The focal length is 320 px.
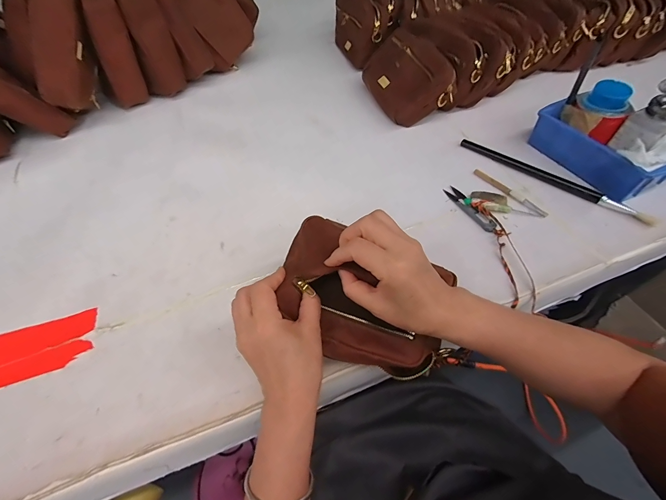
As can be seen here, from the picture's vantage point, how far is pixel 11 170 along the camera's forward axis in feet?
1.95

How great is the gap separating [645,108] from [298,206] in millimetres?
543

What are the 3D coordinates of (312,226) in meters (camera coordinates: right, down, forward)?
(-0.022, -0.025, 0.354)

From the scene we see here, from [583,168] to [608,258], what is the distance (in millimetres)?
171

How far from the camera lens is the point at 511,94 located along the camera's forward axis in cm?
65.7

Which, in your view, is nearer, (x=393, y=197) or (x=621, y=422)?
(x=621, y=422)

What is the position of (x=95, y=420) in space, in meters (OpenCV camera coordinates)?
(-0.246, 0.177, 0.333)

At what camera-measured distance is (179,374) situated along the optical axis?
0.36 m

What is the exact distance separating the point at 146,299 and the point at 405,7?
2.649ft

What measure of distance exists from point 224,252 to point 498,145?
0.53 m

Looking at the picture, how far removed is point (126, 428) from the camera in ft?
1.07

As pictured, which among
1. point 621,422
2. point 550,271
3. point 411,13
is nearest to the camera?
point 621,422

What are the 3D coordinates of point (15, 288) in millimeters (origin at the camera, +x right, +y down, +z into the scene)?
(-443, 53, 449)

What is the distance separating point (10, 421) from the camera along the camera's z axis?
13.41 inches

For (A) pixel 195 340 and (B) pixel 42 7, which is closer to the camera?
(A) pixel 195 340

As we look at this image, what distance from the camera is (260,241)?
471mm

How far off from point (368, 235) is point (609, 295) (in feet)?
3.07

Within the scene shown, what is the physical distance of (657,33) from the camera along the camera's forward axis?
0.77 meters

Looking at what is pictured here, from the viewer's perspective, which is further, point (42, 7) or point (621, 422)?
point (42, 7)

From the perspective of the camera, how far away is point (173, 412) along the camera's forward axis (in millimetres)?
336

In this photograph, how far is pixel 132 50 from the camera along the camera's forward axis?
25.25 inches

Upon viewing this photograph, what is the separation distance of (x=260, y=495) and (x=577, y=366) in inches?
11.88

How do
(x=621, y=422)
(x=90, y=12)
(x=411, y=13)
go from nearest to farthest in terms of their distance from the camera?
(x=621, y=422), (x=90, y=12), (x=411, y=13)
